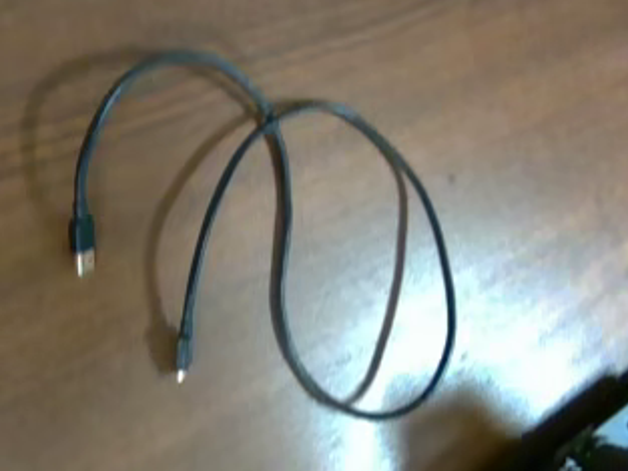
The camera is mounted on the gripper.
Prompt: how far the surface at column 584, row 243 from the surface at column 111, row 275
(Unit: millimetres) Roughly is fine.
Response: 370 millimeters

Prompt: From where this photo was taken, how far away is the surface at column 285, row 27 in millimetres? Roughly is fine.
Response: 427 millimeters

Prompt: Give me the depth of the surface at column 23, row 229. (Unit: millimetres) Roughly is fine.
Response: 342 millimeters

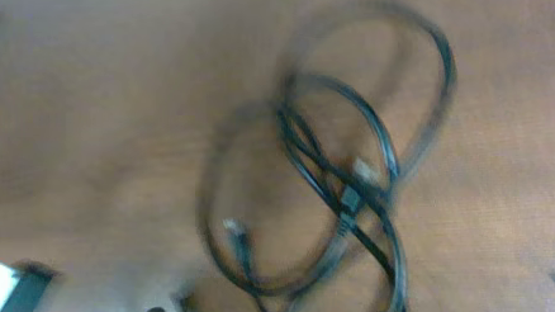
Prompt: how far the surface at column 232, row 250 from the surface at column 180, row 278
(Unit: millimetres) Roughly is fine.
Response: 61 millimeters

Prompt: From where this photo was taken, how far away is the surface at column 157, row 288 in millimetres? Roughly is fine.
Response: 367 millimeters

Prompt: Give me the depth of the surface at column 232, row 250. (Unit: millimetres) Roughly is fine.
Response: 334 millimeters

